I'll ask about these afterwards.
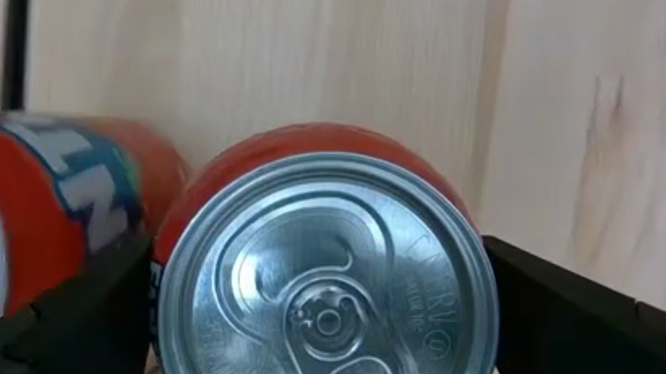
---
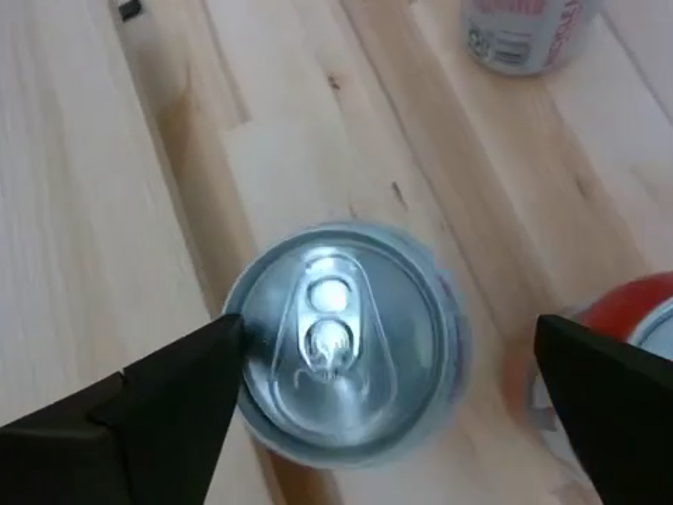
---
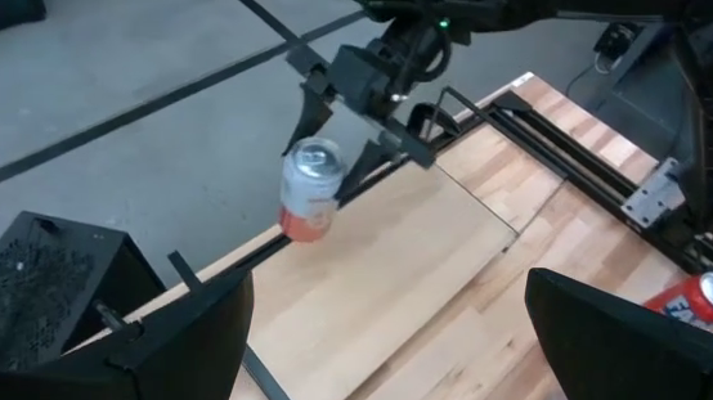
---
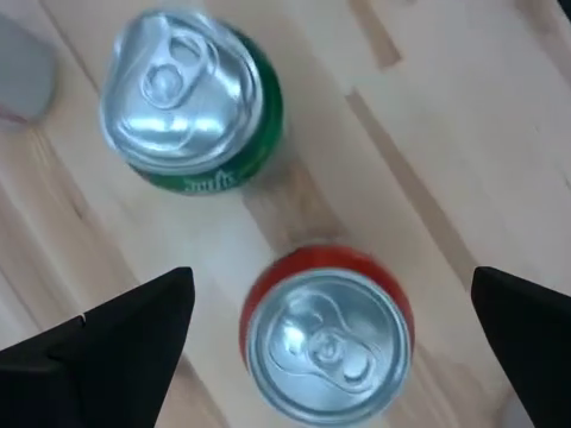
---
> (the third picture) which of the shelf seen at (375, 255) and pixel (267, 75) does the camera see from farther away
Pixel (267, 75).
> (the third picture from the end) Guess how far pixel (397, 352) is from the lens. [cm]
10.7 cm.
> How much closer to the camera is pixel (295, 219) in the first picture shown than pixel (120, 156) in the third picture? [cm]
160.1 cm.
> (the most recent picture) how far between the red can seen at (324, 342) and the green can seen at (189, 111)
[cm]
8.2 cm.
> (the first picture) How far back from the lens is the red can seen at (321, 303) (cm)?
8.9 cm.
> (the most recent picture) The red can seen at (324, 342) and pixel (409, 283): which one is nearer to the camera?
The red can seen at (324, 342).
